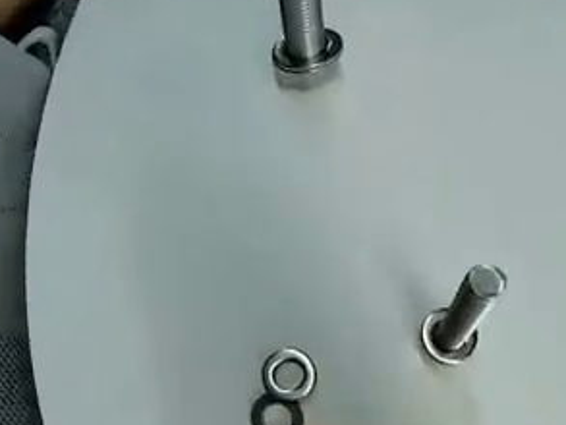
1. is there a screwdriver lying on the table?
No, there's no screwdriver in view on the table.
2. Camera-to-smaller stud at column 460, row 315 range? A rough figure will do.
Roughly 9 cm
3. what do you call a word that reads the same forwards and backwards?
It's called a palindrome.
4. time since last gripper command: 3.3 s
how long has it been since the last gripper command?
It's been 3.3 s since the last gripper command.
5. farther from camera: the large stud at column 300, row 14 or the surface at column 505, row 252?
The large stud at column 300, row 14
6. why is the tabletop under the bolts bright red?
It isn't red, the tabletop is a pale whitish grey.
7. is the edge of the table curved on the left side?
Yes, it's curved.
